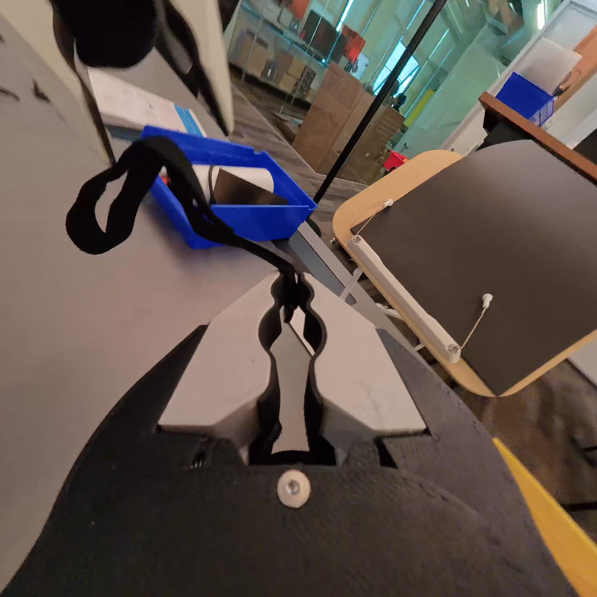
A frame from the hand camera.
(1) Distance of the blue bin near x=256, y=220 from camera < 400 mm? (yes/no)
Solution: No
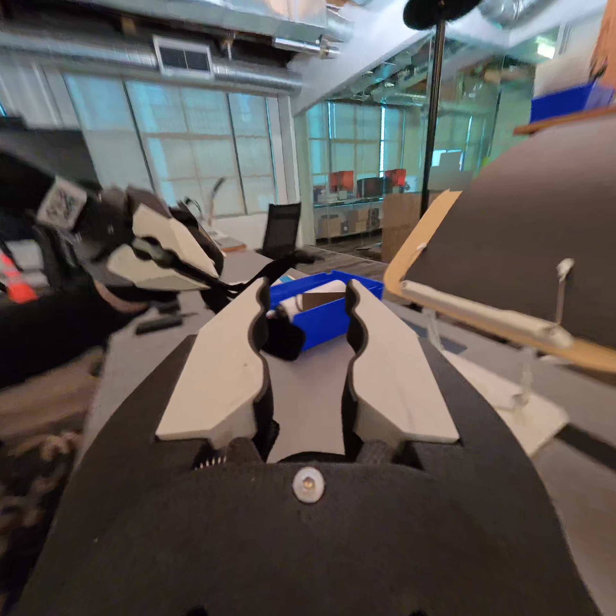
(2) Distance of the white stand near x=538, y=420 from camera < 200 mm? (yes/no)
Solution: No
